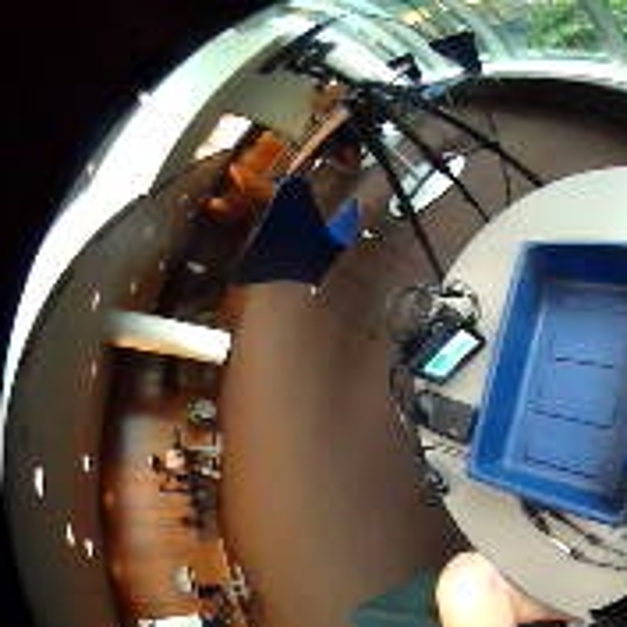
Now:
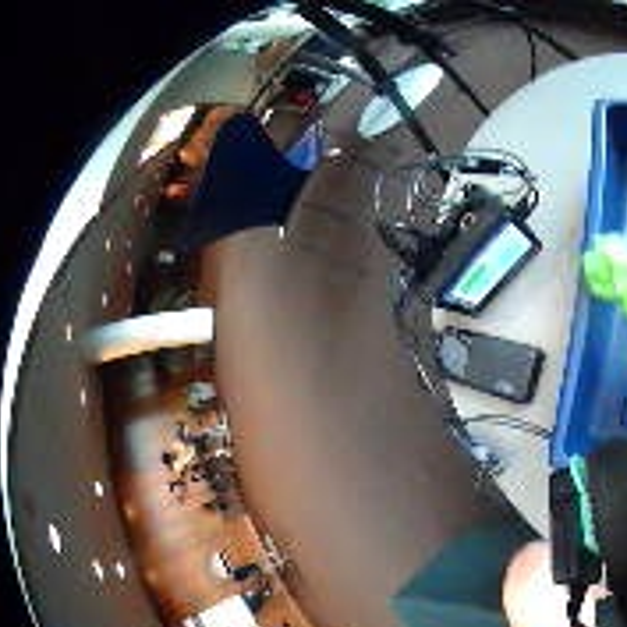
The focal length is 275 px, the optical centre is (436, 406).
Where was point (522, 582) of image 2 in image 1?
[454, 585]
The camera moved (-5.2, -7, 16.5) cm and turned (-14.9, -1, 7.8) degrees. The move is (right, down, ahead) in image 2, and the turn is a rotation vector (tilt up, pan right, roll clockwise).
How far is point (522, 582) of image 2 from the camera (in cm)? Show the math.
Match in image 1: (454, 585)
Lens distortion: too large to triangulate
Depth ≈ 34.8 cm
